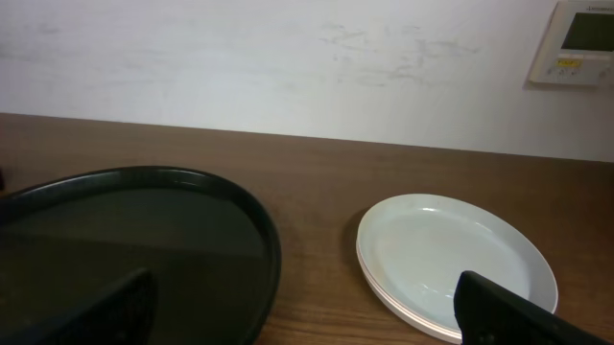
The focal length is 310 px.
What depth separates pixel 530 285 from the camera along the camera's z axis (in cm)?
29.8

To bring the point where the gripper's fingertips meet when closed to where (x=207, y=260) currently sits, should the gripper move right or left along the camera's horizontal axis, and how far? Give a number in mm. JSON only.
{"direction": "left", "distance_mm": 100}

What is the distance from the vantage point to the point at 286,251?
34.3cm

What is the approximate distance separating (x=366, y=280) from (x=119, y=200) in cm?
32.6

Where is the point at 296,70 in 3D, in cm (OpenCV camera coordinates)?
(-1.3, -18.6, 57.2)

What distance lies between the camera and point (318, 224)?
1.269 feet

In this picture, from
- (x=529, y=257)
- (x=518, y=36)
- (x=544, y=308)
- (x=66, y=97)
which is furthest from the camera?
(x=66, y=97)

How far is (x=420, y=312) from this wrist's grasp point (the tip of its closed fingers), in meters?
0.23

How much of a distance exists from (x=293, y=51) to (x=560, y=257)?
0.49 metres

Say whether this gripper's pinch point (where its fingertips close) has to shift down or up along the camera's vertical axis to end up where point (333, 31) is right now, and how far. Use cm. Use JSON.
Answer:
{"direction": "up", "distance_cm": 27.6}

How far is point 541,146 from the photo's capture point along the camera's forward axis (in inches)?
23.45

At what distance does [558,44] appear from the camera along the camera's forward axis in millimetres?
507

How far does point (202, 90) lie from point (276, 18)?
0.651ft

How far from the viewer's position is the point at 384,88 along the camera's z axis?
1.878ft

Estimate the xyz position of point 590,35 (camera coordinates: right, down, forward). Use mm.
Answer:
(460, -218, 497)

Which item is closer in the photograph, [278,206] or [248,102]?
[278,206]

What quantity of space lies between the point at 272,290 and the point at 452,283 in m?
0.18

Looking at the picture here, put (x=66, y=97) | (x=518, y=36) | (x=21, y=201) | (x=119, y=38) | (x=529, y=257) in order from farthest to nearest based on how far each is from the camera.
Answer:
(x=66, y=97), (x=119, y=38), (x=518, y=36), (x=21, y=201), (x=529, y=257)

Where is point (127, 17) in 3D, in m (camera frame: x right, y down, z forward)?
(-0.318, -0.277, 0.554)

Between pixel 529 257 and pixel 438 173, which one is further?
pixel 438 173

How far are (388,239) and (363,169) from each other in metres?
0.18

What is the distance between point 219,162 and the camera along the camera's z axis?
0.52 m

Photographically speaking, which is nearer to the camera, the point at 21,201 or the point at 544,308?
the point at 544,308

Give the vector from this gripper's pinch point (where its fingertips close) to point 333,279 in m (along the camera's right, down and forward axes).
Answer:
(0.029, 0.073, 0.216)

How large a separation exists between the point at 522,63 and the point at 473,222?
340mm

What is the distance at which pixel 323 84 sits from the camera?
22.83 inches

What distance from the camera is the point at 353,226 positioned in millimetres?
387
